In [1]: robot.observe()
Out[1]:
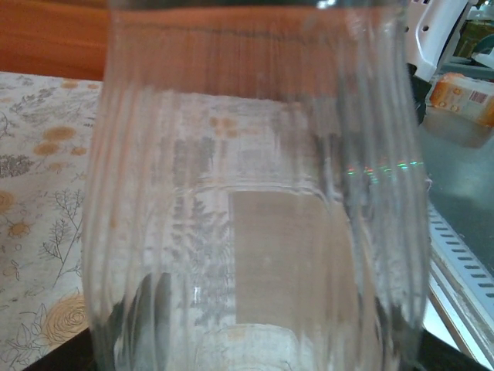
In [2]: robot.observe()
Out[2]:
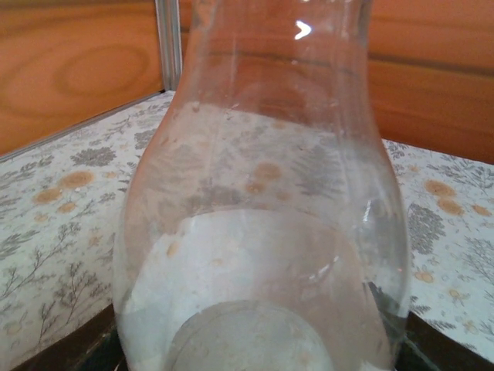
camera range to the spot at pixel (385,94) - 538 mm
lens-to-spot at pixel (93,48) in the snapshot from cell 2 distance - 544 mm
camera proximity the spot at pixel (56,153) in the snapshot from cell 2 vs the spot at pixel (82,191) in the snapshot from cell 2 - the spot at pixel (82,191) in the snapshot from cell 2
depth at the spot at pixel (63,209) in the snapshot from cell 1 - 307 mm
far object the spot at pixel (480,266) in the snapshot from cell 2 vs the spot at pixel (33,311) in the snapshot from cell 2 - the spot at pixel (480,266) in the snapshot from cell 2
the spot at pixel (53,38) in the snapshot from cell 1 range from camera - 561 mm
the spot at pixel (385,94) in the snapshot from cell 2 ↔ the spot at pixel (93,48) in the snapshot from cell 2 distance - 536 mm
